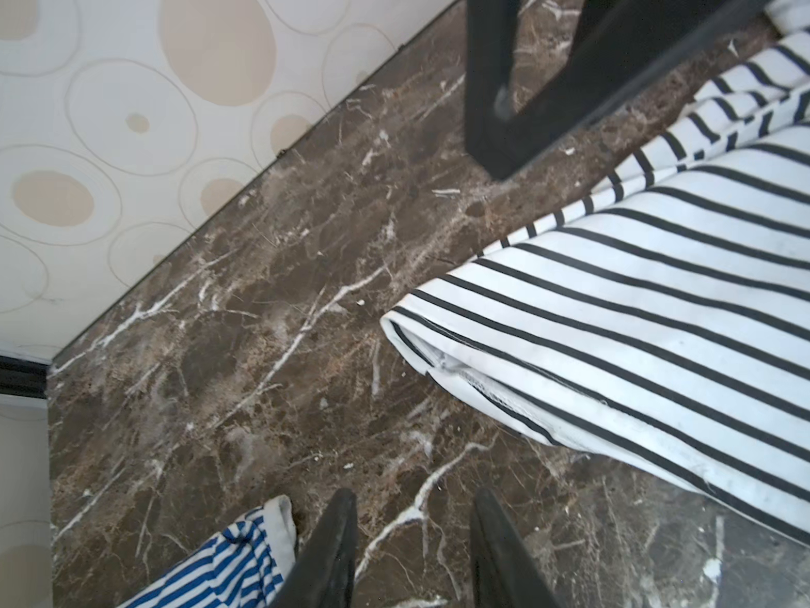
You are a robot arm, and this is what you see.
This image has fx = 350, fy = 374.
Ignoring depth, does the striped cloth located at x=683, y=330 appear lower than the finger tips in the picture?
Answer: No.
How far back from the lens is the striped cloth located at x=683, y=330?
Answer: Maybe 0.197 meters.
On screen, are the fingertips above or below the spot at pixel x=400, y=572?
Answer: The fingertips appear above the spot at pixel x=400, y=572 in the picture.
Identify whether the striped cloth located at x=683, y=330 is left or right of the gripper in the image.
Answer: It's right for the striped cloth located at x=683, y=330.
